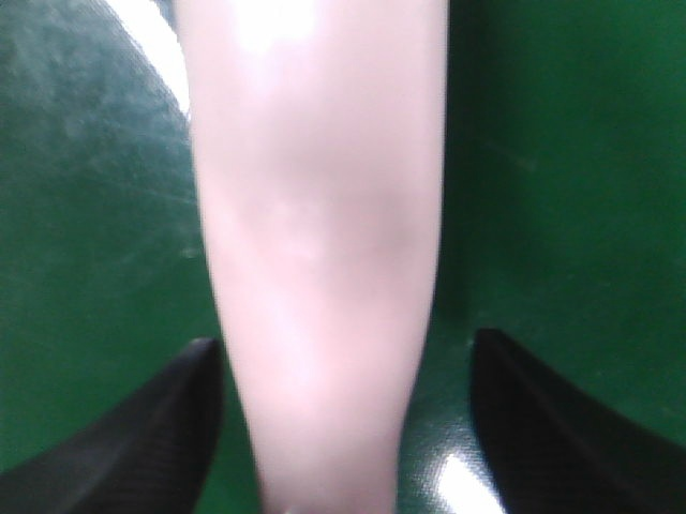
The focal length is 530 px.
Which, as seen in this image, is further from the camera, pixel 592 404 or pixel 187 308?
pixel 187 308

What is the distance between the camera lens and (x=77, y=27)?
0.131 m

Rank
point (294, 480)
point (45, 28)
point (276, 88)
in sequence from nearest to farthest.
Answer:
point (276, 88) < point (294, 480) < point (45, 28)

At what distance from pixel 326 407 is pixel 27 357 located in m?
0.109

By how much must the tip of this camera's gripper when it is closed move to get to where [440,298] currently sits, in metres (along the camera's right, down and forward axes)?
(0.027, -0.013, 0.028)

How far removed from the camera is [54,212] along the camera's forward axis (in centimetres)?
14.3

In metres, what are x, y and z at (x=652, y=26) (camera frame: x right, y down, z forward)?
(0.077, -0.052, 0.132)

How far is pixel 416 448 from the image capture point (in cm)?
15.8

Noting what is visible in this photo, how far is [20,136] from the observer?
0.138 m

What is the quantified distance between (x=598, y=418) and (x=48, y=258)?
0.450ft

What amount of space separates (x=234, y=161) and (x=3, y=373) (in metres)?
0.121

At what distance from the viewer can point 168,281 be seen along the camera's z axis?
0.480 ft

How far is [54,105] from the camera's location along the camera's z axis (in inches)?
5.38

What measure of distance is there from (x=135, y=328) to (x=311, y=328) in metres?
0.086

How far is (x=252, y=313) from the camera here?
3.36 inches

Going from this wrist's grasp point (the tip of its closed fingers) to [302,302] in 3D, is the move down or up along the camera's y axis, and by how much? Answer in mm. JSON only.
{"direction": "up", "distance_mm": 20}

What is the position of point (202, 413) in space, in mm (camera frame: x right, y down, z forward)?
(-31, 39, 118)

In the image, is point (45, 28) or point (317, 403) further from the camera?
point (45, 28)

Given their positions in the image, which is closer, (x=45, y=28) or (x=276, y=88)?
(x=276, y=88)

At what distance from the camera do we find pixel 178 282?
0.146 metres

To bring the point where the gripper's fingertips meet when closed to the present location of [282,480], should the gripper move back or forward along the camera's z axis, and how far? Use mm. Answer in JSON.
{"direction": "back", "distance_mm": 22}

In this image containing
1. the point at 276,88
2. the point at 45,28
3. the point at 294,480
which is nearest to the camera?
the point at 276,88

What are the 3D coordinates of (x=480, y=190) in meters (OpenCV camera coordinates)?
(0.037, -0.013, 0.142)

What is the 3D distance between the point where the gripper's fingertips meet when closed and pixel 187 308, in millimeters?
53

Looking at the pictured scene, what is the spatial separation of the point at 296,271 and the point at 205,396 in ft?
0.191

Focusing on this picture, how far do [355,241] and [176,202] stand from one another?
7.7cm

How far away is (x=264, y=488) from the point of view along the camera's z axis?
0.107 metres
